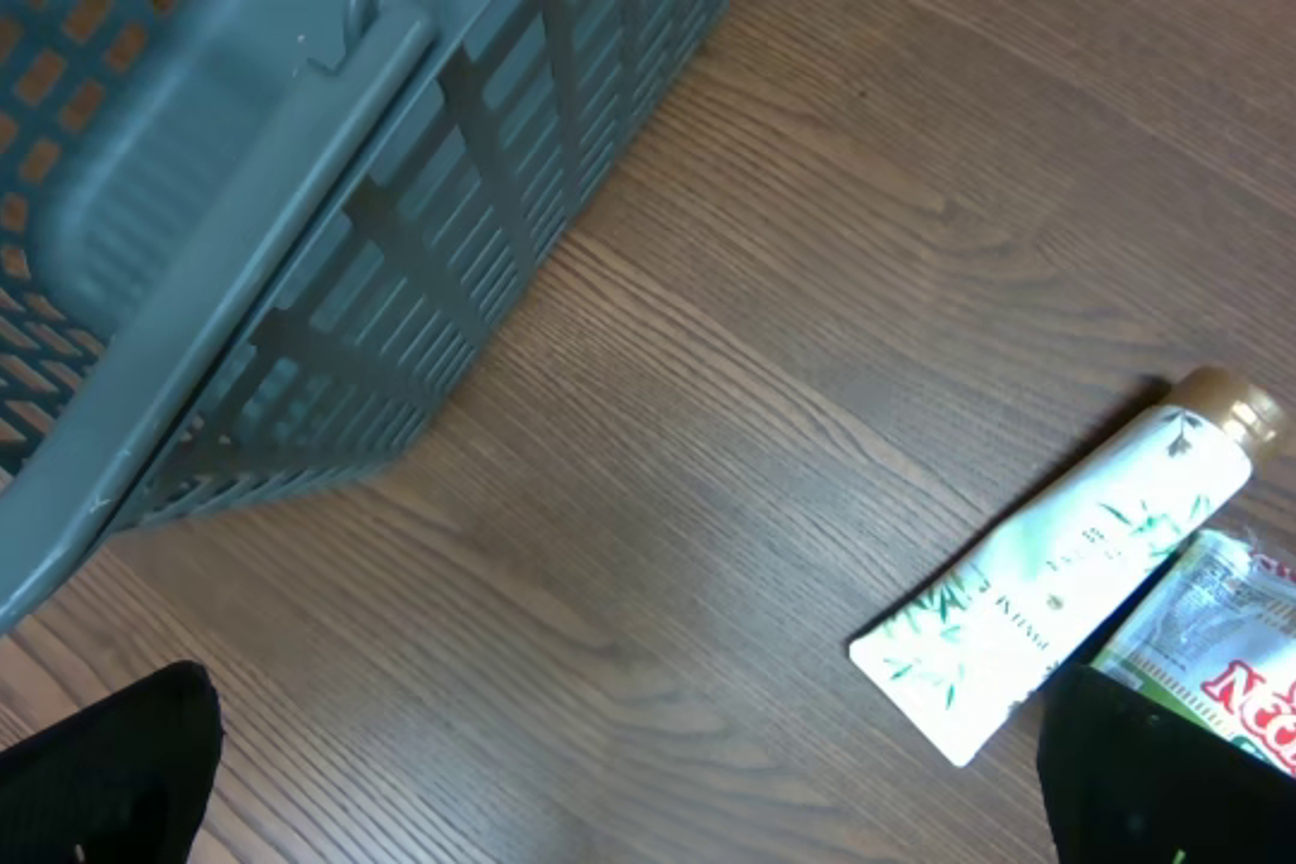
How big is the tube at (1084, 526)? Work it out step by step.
True span ≈ 21.3 cm
Endpoints: (902, 709), (1237, 375)
Apparent span = √((1237 - 902)² + (709 - 375)²) = 473 px
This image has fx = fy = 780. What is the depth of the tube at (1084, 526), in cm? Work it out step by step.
Distance from the camera = focal length × true span / apparent span = 780 × 21.3 / 473 = 35.1 cm
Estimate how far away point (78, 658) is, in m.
0.409
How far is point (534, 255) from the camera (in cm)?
34.8
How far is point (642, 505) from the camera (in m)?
0.398
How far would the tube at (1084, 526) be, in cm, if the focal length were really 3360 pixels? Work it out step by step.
Distance from the camera = focal length × true span / apparent span = 3360 × 21.3 / 473 = 151.3 cm
